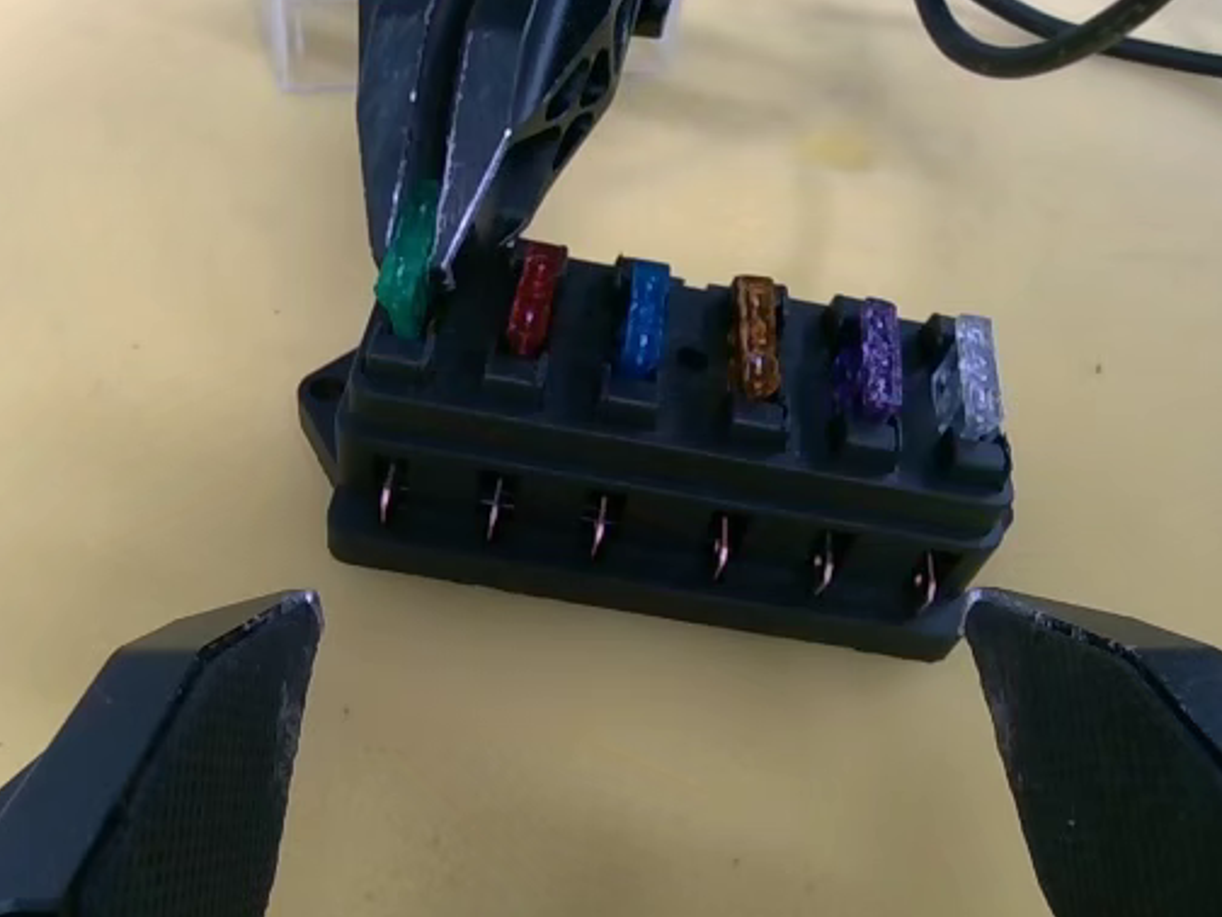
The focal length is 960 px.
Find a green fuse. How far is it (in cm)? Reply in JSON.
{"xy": [403, 270], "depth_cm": 12.7}
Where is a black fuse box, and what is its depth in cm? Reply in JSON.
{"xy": [549, 476], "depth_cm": 13.2}
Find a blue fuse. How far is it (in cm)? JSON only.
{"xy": [641, 348], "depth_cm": 13.0}
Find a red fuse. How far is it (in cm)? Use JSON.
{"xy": [529, 328], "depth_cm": 12.9}
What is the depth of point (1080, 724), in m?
0.082
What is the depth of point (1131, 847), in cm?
7.4
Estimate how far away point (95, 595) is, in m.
0.142
